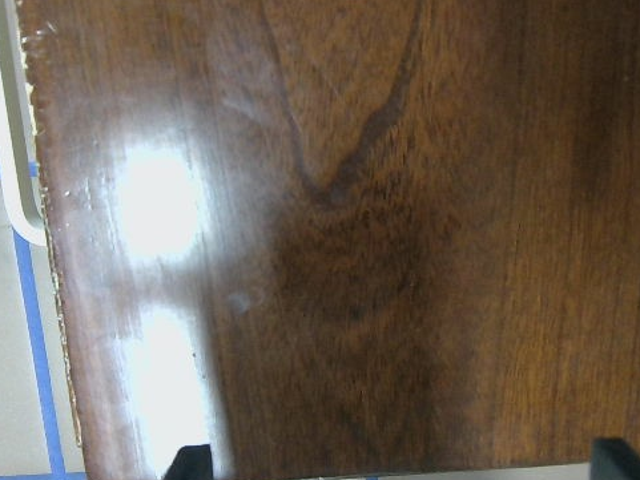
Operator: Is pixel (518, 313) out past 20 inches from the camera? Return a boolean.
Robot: False
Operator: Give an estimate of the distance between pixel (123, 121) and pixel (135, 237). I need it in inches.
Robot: 1.6 inches.
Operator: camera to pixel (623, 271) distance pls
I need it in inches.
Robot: 9.1 inches.
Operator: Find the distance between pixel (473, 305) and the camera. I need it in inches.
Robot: 9.2 inches.
